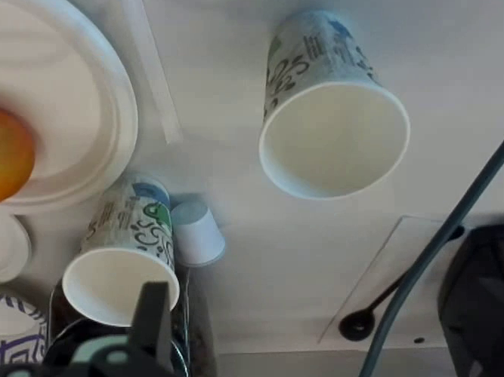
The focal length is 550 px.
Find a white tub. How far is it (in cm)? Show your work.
Location: (198, 239)
Edges: (194, 200), (203, 266)
Size in pixels = √((203 - 194)² + (266 - 200)²) = 67 px
Actual size ≈ 6.5 cm
Distance = focal length × actual size / size in pixels = 550 × 6.5 / 67 = 53.4 cm
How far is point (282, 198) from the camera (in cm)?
51.3
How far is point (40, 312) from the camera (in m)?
0.601
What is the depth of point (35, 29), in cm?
37.9
